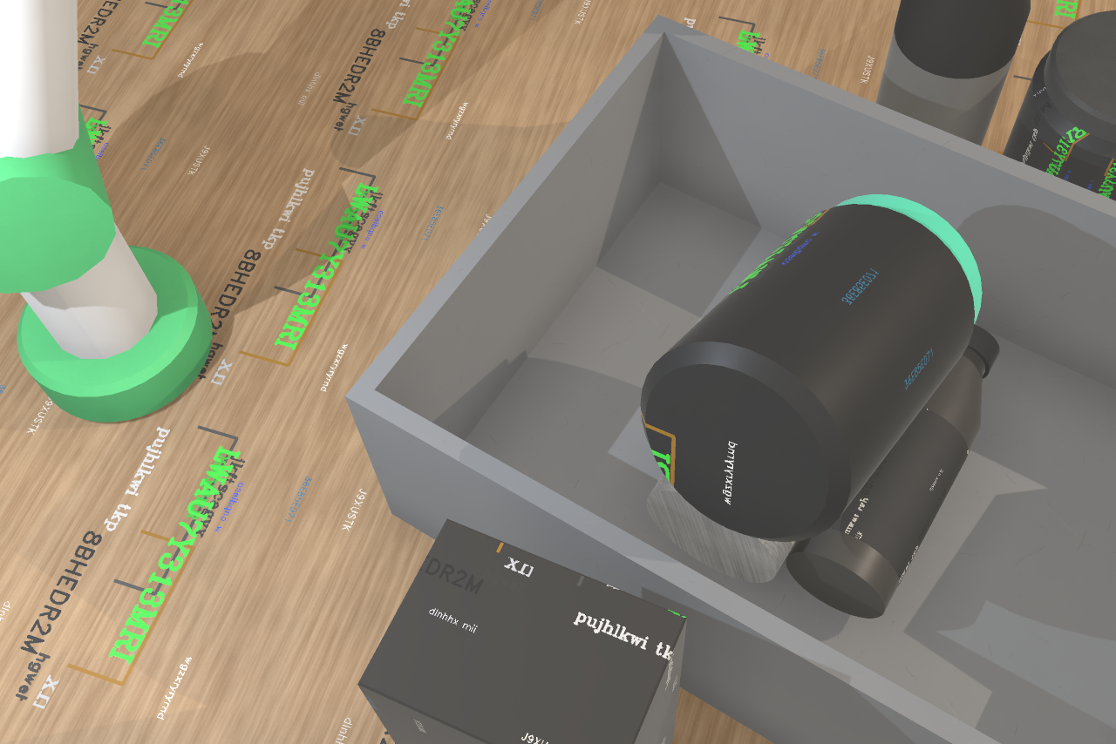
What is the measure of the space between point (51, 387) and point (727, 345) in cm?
37.3

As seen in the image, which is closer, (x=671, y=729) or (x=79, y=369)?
(x=671, y=729)

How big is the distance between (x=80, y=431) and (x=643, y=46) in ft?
1.168

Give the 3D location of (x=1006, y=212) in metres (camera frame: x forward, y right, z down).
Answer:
(0.584, 0.211, -0.075)

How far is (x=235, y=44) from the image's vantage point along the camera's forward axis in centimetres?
80.1

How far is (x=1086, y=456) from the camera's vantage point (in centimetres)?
61.8

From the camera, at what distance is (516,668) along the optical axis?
16.40 inches

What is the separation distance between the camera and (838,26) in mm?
782

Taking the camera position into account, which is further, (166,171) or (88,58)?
(88,58)

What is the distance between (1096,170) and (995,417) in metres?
0.131

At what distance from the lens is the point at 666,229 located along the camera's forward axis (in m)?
0.704

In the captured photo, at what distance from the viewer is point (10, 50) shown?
47.3cm

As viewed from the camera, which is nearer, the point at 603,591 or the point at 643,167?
the point at 603,591

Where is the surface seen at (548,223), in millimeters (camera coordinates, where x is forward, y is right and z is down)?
(605, -4, -73)

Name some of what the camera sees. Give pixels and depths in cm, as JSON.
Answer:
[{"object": "bottle", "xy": [898, 497], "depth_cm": 56.0}]

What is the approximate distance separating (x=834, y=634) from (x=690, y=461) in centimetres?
15.3

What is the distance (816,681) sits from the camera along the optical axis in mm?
466

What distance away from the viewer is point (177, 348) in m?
0.643
